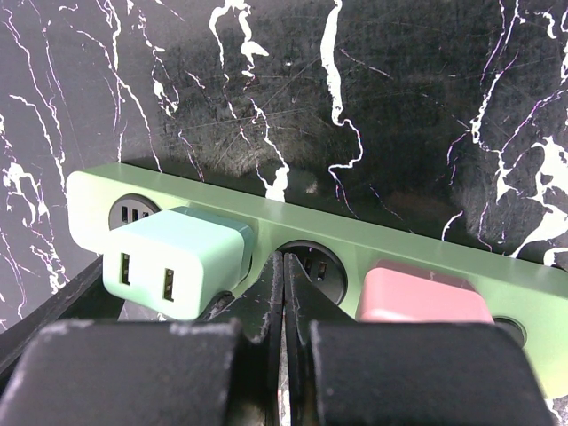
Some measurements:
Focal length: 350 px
> Which is further off, pixel (7, 282) or pixel (284, 115)?
pixel (7, 282)
> Work out how far pixel (403, 285) is from pixel (344, 255). No need to be exact.
3 cm
> What's the depth of pixel (344, 255) in this frame? No need to be exact.
14 cm
> Which one's nearer, pixel (469, 68) or pixel (80, 51)?
pixel (469, 68)
> camera to pixel (208, 122) distance pls
No need to be exact.
18 cm
> Q: distance between pixel (469, 68) and pixel (80, 51)? No need to be exact.
20 cm
